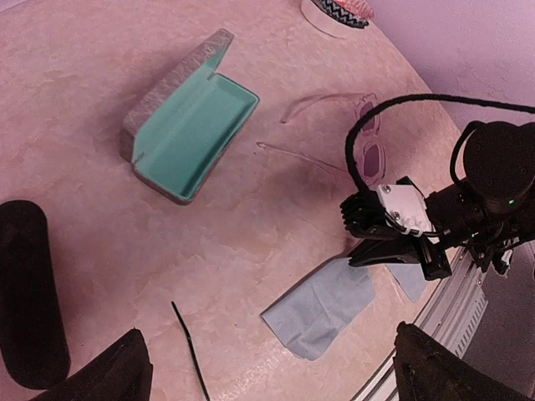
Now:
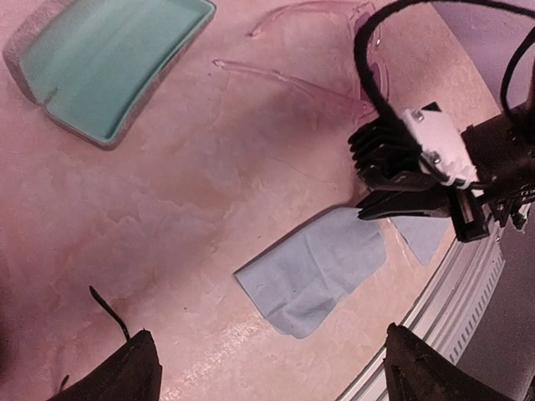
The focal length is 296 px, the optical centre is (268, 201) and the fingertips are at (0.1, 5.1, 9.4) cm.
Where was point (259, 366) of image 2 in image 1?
[287, 372]
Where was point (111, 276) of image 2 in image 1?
[181, 297]
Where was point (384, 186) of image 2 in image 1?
[365, 236]
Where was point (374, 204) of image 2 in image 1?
[362, 252]
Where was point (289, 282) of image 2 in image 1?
[302, 318]
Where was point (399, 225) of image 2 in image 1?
[393, 271]
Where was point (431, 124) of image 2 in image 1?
[397, 194]
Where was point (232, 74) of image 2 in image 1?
[271, 154]
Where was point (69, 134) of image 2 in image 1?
[151, 189]
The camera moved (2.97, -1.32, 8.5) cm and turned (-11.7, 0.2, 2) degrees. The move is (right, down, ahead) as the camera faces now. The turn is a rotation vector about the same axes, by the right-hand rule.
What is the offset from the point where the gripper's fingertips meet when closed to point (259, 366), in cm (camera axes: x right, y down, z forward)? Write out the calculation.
Same point in image 1: (287, 372)
Lens distortion: too large to triangulate
Depth by eye ≈ 20.2 cm
Right of the camera ≈ -0.7 cm
Down from the camera ≈ 12.6 cm
Offset = (right, down, depth) - fingertips = (-0.7, 12.6, 20.2) - (0.1, 5.1, 9.4) = (-0.8, 7.5, 10.8) cm
Between the fingers? no
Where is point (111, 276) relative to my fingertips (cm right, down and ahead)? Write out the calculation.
Same point in image 1: (181, 297)
Lens distortion: too large to triangulate
Depth by eye ≈ 17.7 cm
Right of the camera ≈ -10.7 cm
Down from the camera ≈ 5.1 cm
Offset = (right, down, depth) - fingertips = (-10.7, 5.1, 17.7) - (0.1, 5.1, 9.4) = (-10.8, 0.0, 8.3) cm
Between the fingers? no
